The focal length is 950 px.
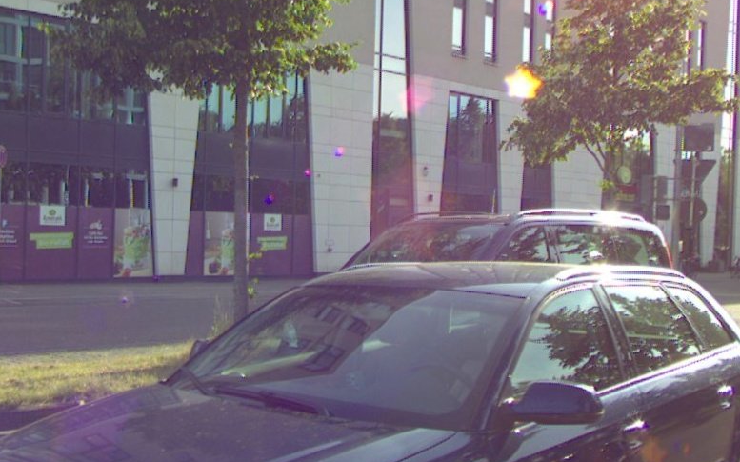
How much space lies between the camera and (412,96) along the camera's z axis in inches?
1388

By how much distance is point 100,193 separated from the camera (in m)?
24.9

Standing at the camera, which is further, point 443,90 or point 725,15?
point 725,15

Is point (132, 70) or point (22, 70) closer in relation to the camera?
point (132, 70)

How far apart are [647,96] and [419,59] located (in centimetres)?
1772

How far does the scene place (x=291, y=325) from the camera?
4.40 m

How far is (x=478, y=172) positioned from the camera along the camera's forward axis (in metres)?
38.6

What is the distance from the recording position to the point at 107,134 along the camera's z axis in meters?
25.0

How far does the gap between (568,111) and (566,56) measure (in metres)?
2.00

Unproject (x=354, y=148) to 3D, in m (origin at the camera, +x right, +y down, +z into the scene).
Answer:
(-0.61, -2.71, 32.71)

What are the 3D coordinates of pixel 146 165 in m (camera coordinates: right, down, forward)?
(-6.30, -1.79, 26.02)

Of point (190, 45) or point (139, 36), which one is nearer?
point (190, 45)

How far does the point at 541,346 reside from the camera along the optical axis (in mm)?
4032

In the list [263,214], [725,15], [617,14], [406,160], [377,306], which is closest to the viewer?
[377,306]

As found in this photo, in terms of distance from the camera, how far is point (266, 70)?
1099 centimetres

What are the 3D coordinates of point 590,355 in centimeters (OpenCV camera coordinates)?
(90, 51, 423)

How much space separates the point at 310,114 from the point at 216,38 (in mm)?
20430

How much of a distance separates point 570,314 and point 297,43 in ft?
22.8

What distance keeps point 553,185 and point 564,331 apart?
39315 millimetres

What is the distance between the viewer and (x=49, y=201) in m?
23.7

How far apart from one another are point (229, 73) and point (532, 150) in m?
9.50

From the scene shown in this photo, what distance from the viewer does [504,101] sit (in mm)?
39552

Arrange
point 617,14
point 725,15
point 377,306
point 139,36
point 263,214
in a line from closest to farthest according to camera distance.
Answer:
1. point 377,306
2. point 139,36
3. point 617,14
4. point 263,214
5. point 725,15
